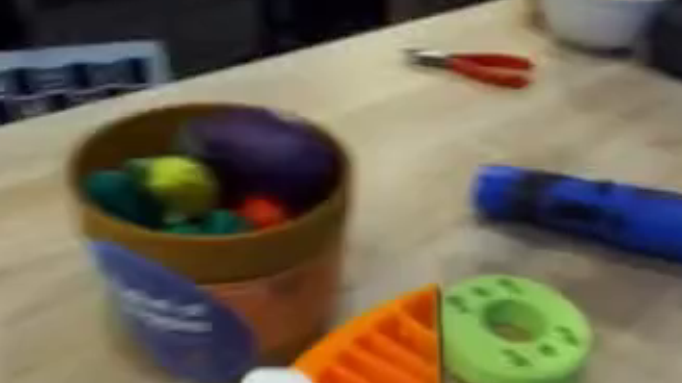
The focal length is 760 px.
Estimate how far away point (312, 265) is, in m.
0.364
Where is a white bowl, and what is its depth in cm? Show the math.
Pixel: (595, 21)
Opposite edges: (543, 4), (660, 4)
Size in pixels = 660 - 543 = 117 px
Real size ≈ 12.4 cm
Distance = focal length * real size / size in pixels = 760 * 12.4 / 117 = 80.5 cm
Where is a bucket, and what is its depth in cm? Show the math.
Pixel: (221, 296)
Opposite edges: (90, 243), (342, 243)
Size in pixels = 342 - 90 = 252 px
Real size ≈ 11.4 cm
Distance = focal length * real size / size in pixels = 760 * 11.4 / 252 = 34.4 cm
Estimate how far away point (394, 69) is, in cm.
75.7
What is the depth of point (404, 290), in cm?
47.1
